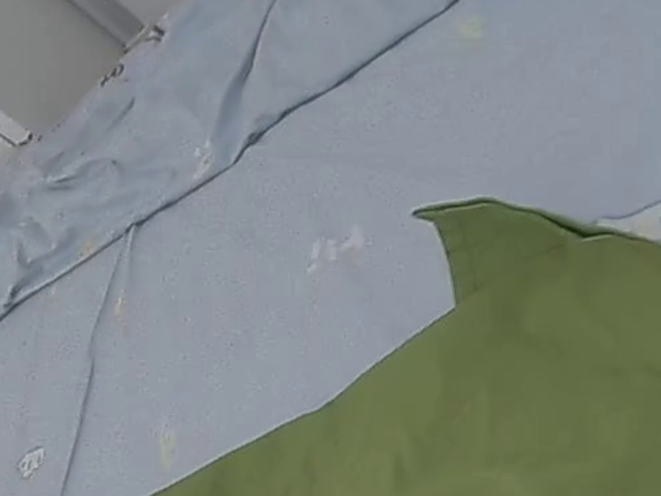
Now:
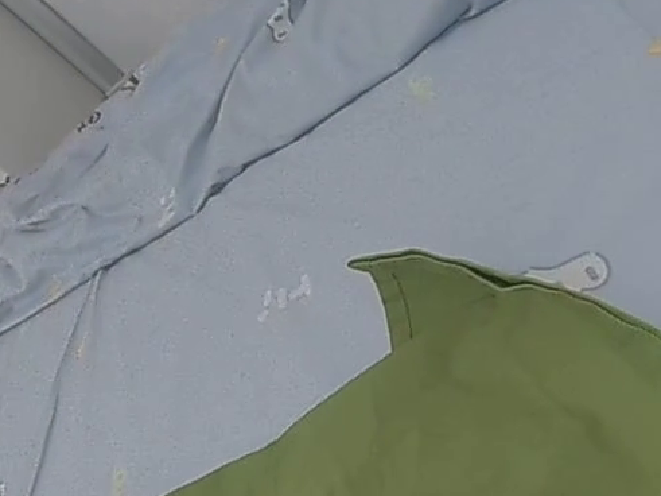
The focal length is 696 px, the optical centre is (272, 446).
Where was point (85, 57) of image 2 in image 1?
[104, 10]
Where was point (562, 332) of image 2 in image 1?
[639, 285]
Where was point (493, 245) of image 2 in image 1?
[559, 194]
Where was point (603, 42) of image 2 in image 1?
out of view
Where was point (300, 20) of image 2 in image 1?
out of view
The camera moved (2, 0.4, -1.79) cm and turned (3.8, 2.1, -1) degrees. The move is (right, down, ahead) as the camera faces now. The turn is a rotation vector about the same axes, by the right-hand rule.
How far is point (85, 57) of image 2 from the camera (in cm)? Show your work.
Same point in image 1: (104, 10)
Lens distortion: too large to triangulate
Depth ≈ 162.1 cm
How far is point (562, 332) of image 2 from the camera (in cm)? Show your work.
Same point in image 1: (639, 285)
Lens distortion: too large to triangulate
Depth ≈ 34.2 cm
